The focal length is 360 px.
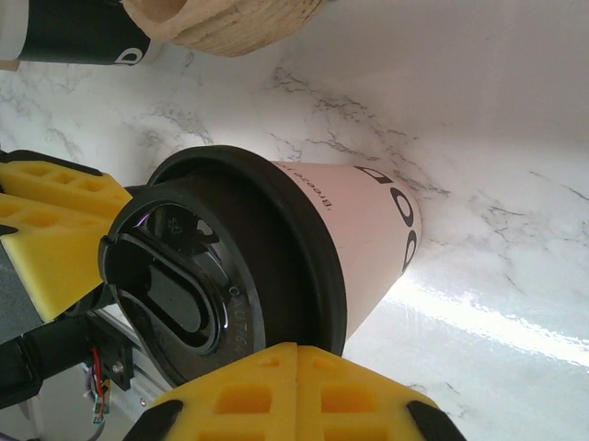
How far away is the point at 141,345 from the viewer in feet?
1.315

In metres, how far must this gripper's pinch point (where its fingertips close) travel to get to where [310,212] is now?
0.039

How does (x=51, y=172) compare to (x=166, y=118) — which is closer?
(x=51, y=172)

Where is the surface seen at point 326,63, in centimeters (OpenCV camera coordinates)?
(1.7, -8.7, 19.7)

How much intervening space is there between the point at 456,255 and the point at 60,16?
260 mm

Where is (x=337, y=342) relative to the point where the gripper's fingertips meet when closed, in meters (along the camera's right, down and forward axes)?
(0.011, -0.005, 0.003)

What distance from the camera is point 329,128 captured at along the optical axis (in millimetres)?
204

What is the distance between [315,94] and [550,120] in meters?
0.114

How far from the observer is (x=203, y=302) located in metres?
0.101

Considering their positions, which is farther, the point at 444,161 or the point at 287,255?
the point at 444,161

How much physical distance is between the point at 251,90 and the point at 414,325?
17.3 cm

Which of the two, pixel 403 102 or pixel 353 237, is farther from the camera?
pixel 403 102

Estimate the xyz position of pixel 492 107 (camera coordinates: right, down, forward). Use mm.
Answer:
(85, -50, 154)

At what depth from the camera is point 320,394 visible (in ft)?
0.225

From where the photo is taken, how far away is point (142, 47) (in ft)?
0.871

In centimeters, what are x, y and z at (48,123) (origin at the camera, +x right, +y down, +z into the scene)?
(-29.6, -12.1, 43.2)

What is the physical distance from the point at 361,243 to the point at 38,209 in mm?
114

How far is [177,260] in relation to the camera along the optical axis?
103 millimetres

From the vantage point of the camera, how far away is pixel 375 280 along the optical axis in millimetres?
122

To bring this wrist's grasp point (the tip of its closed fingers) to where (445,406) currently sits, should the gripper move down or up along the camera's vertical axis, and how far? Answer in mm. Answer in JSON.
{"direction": "down", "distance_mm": 63}

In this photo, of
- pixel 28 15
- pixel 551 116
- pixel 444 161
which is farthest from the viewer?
pixel 28 15

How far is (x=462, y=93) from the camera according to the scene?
0.526ft

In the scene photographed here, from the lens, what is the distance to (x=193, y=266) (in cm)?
10.2

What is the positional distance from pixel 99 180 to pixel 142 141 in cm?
17.1

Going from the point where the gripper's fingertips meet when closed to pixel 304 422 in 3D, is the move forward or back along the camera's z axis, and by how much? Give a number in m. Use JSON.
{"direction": "back", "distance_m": 0.035}

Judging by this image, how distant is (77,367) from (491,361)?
22.72 inches

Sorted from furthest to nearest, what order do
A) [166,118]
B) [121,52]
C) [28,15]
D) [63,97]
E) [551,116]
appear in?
[63,97] > [166,118] > [121,52] > [28,15] > [551,116]
